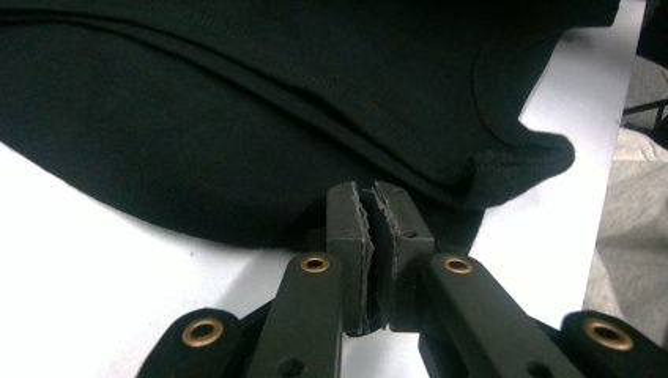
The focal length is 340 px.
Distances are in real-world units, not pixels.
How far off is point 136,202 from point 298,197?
57mm

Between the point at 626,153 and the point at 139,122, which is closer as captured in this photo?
the point at 139,122

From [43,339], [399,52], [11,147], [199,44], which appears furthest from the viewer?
[399,52]

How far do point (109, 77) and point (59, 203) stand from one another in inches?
2.29

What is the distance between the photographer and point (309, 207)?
0.368 feet

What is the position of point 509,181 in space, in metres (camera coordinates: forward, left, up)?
(0.116, -0.060, 0.003)

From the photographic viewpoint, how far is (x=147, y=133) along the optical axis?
13.3cm

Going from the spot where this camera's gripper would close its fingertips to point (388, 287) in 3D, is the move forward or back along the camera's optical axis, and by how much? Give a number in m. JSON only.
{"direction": "back", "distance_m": 0.031}

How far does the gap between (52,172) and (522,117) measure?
209 mm

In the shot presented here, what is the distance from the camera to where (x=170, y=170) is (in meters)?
0.128

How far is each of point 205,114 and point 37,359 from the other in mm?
97

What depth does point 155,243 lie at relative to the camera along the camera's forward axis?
0.116 metres

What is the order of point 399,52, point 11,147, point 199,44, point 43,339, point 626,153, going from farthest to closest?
point 626,153, point 399,52, point 199,44, point 11,147, point 43,339

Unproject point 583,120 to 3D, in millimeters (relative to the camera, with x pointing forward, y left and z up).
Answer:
(184, -135, 37)

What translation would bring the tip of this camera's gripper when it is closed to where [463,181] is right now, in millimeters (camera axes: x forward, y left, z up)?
(6, -36, 10)

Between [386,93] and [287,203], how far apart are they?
0.081 m

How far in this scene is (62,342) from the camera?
3.86 inches

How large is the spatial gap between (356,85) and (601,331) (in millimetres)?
132

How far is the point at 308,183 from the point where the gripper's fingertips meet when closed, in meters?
0.030

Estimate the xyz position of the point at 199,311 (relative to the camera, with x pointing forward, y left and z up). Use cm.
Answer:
(6.0, 2.4, -2.2)

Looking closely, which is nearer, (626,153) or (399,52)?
(399,52)

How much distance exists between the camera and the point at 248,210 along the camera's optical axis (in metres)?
0.125

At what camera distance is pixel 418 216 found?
8.9 cm

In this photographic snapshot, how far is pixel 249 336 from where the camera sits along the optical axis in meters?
0.060

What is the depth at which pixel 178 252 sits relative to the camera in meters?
0.116

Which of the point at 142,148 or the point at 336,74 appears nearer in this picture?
the point at 142,148

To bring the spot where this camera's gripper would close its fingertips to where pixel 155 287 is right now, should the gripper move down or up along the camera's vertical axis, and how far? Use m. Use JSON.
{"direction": "down", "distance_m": 0.024}
